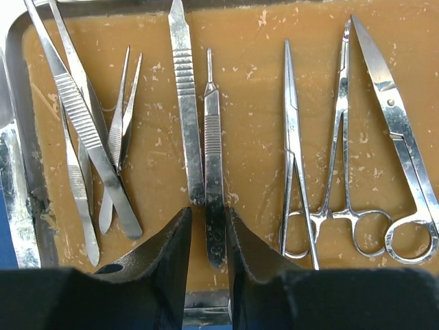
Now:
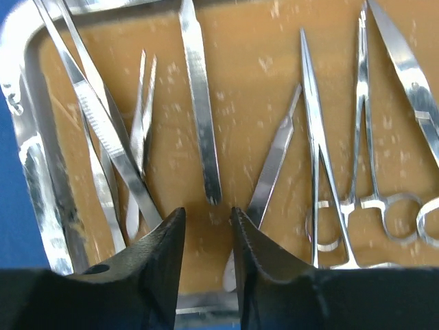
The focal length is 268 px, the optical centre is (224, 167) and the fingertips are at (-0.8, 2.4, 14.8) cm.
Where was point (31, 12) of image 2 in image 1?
out of view
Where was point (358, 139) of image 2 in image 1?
[334, 152]
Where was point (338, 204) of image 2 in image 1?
[308, 216]
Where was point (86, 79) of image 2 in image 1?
[69, 72]
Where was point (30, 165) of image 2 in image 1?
[3, 151]
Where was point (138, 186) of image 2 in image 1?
[113, 181]
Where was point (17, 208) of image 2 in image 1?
out of view
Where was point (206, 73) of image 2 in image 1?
[193, 76]
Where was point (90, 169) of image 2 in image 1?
[65, 160]
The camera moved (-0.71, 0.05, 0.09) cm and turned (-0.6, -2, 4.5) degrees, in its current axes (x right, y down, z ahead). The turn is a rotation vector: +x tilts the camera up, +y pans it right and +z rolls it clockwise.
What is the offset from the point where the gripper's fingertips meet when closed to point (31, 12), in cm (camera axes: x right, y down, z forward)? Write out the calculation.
Same point in image 1: out of view, so can't triangulate
Depth ≈ 12.9 cm
Right of the camera = (x - centre x) * depth / focal length = (31 - 224) * 12.9 / 268 = -9.3 cm
Down from the camera = (y - centre y) * depth / focal length = (12 - 167) * 12.9 / 268 = -7.5 cm
Offset = (right, down, depth) - fingertips = (-9.3, -7.5, 12.9) - (-0.8, 2.4, 14.8) = (-8.5, -9.9, -1.9) cm
Is that point where the fingertips would close? no
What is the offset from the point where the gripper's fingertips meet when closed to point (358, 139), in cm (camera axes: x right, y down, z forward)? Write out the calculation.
Same point in image 1: (334, 152)
Lens distortion: small
With the camera's turn undone = (334, 152) rotated by (0.6, 2, -4.5) degrees = (344, 140)
Parallax in x = 344 - 358 = -14 px
Pixels from centre = 344 - 224 = 120 px
Depth = (focal length * move right - pixels from centre * move ahead) / parallax = (268 * (-0.71) - 120 * 0.09) / (-14) = (-190.28 - 10.8) / (-14) = -201.08 / (-14) = 14.4 cm
Right of the camera = (x - centre x) * depth / focal length = (358 - 224) * 14.4 / 268 = 7.2 cm
Down from the camera = (y - centre y) * depth / focal length = (139 - 167) * 14.4 / 268 = -1.5 cm
Offset = (right, down, depth) - fingertips = (7.2, -1.5, 14.4) - (-0.8, 2.4, 14.8) = (8.0, -3.9, -0.4) cm
Is that point where the fingertips would close? no
